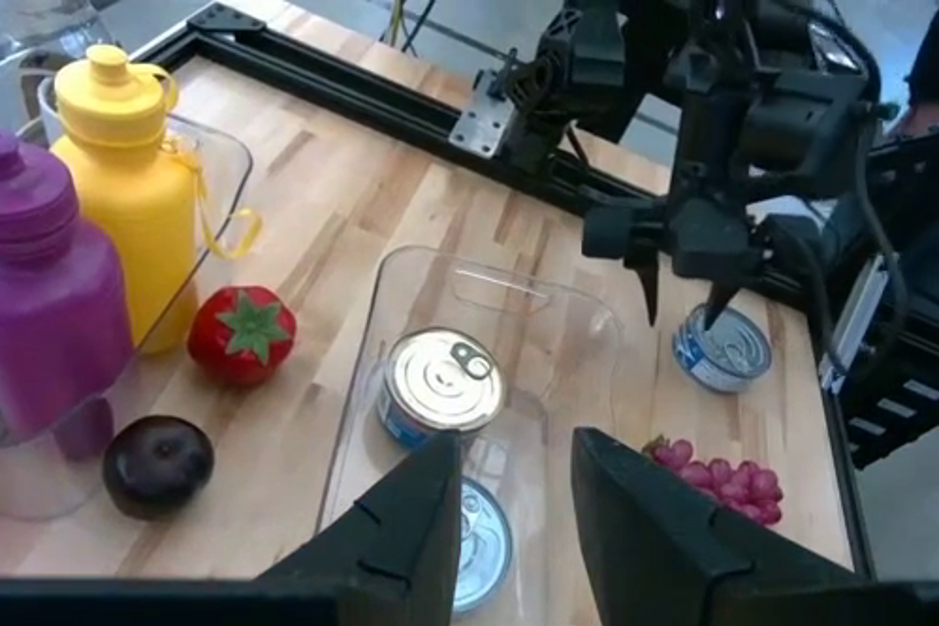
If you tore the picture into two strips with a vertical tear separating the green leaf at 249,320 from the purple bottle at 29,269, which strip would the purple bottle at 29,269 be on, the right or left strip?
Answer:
left
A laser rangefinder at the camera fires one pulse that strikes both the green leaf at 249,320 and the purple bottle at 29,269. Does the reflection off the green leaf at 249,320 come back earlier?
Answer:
no
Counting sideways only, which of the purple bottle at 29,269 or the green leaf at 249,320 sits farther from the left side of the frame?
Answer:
the green leaf
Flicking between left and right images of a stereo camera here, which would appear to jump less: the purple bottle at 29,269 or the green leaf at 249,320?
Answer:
the green leaf
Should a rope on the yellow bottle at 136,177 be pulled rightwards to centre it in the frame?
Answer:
yes
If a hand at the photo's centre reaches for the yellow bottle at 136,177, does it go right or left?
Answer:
left
